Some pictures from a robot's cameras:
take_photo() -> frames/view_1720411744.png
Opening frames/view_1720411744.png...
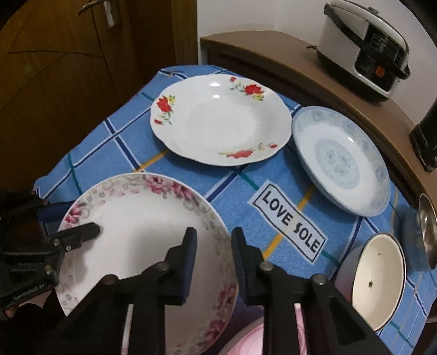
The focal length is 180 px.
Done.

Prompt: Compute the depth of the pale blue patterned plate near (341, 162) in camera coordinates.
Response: 20.1 cm

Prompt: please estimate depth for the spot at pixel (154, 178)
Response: 15.1 cm

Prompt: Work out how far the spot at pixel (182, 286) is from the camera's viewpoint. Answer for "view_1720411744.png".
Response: 6.4 cm

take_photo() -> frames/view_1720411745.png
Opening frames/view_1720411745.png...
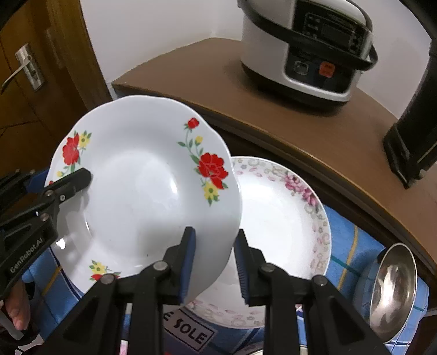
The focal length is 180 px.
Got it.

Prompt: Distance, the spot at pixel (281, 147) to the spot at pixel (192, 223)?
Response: 12.5 cm

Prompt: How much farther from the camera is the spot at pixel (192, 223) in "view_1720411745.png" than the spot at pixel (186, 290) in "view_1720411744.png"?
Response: 5.3 cm

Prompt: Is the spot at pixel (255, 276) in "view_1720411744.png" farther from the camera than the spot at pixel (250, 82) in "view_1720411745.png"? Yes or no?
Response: no

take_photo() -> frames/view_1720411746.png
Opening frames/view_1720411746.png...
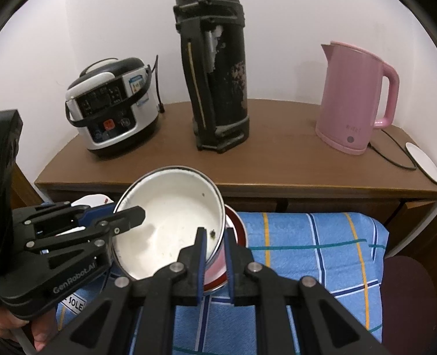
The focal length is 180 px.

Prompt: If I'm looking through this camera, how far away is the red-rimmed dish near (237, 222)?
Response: 21.1 cm

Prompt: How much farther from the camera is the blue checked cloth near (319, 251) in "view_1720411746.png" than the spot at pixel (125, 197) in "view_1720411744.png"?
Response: 6.0 cm

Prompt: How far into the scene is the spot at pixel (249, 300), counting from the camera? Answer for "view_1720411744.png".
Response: 6.2 cm

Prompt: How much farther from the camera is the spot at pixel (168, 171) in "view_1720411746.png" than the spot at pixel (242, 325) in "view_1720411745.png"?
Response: 6.1 cm

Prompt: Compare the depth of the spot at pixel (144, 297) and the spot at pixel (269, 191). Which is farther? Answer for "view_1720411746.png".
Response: the spot at pixel (269, 191)

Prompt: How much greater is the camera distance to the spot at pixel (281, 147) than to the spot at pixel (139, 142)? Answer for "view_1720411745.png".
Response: 5.4 cm

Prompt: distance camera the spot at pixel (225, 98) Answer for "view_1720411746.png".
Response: 27.3 cm

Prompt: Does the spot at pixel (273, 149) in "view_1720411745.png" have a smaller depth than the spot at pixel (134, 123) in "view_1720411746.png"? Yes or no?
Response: yes

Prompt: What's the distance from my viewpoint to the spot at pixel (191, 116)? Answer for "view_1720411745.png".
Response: 11.6 cm

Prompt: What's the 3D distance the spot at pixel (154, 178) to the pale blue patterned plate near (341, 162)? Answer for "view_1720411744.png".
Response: 23.4 cm

